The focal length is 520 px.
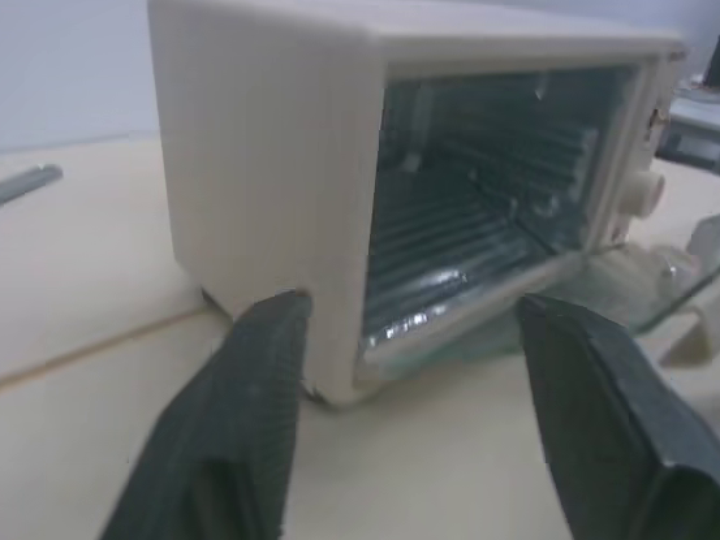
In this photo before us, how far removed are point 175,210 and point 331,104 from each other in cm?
16.9

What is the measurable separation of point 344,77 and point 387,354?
0.123 m

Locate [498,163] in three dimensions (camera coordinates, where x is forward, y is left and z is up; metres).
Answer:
(0.393, -0.106, 0.082)

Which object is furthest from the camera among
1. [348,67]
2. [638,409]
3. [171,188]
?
[171,188]

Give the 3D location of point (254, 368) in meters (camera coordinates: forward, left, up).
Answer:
(0.071, 0.014, -0.014)

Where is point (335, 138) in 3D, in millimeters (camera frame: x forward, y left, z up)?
(176, 8, 45)

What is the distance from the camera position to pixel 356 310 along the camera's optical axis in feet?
0.690

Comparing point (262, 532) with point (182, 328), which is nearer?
point (262, 532)

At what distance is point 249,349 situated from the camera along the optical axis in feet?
0.245

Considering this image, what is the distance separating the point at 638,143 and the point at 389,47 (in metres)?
0.234

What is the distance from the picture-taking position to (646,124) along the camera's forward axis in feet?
1.026

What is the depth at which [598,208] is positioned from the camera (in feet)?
1.095

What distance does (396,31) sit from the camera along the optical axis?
0.521 feet

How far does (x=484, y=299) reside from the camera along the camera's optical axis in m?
0.278

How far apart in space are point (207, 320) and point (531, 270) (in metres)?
0.203

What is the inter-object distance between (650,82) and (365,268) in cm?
21.5

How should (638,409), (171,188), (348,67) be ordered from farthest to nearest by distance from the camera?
(171,188) > (348,67) > (638,409)

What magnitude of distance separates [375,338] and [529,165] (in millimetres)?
207

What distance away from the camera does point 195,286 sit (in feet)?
1.141

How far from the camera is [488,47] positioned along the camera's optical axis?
0.581 ft

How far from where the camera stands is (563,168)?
34.6cm

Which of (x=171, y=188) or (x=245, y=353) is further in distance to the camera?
(x=171, y=188)
